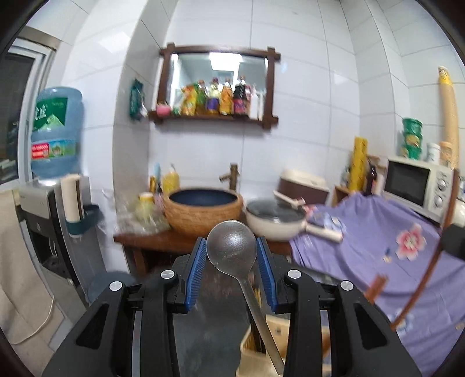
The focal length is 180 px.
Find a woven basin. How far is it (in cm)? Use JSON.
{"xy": [192, 210], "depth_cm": 68.1}
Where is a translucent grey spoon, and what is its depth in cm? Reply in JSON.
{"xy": [231, 246], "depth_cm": 12.1}
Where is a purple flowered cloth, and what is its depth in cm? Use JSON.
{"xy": [375, 221], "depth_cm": 69.1}
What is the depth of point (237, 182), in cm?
110.8
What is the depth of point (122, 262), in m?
0.767
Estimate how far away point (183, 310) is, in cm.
6.4
